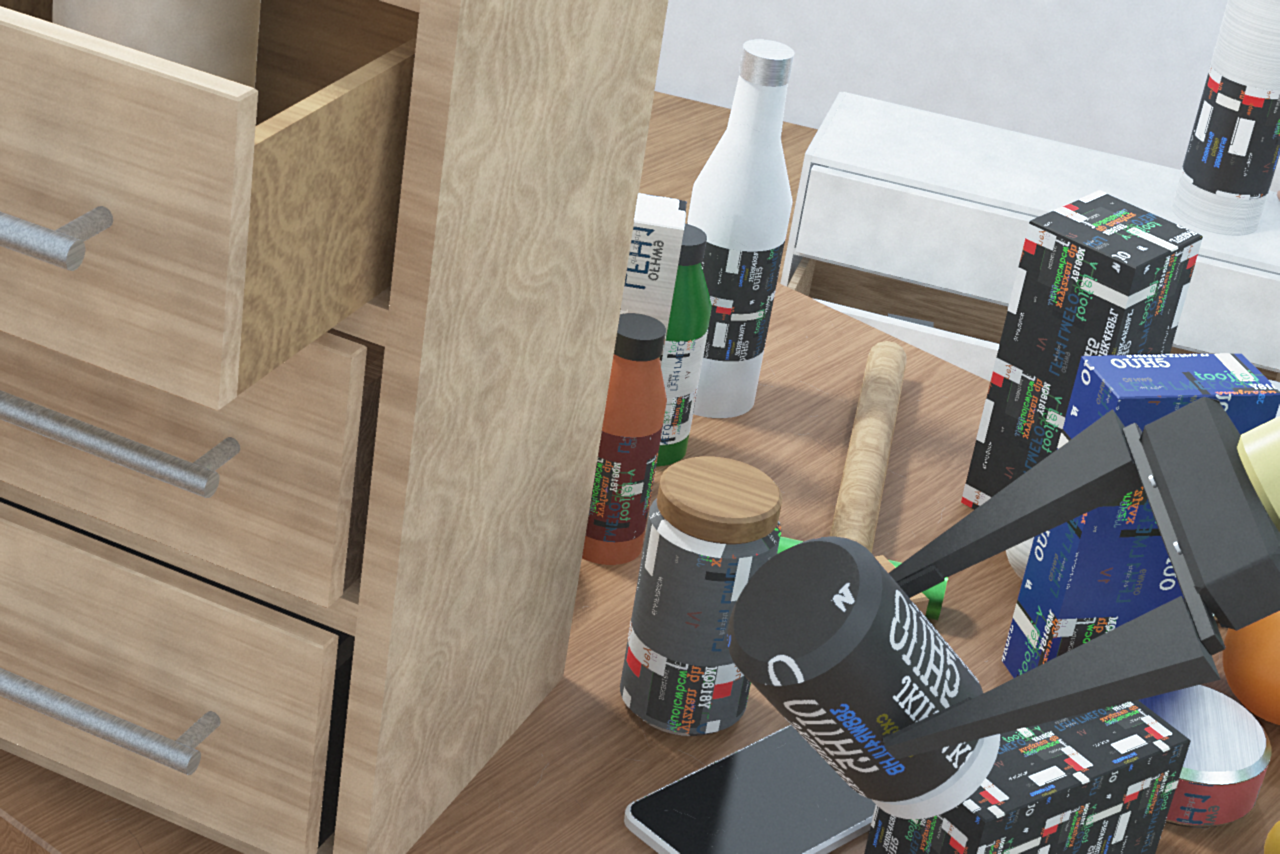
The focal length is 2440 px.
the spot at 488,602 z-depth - 1.11m.
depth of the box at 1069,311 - 1.37m.
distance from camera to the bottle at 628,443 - 1.31m.
